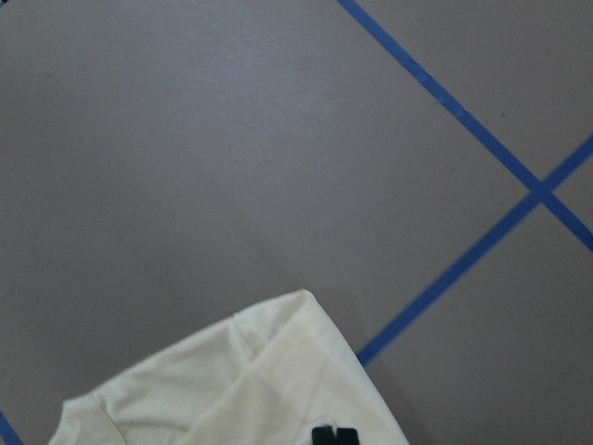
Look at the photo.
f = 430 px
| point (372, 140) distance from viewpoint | 316 millimetres |
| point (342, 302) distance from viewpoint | 299 millimetres |
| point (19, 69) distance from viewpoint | 350 millimetres |
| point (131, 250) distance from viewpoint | 317 millimetres |
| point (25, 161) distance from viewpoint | 337 millimetres |
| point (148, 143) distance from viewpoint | 330 millimetres |
